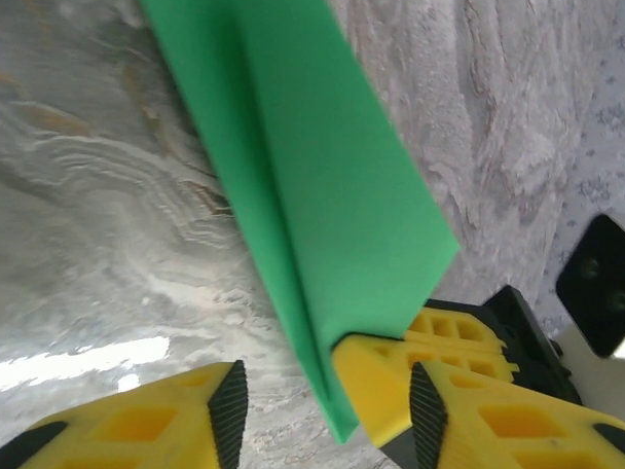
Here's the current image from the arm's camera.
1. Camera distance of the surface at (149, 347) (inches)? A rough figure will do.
5 inches.
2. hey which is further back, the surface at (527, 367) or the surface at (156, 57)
The surface at (527, 367).
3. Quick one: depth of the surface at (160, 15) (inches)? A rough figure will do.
4 inches.
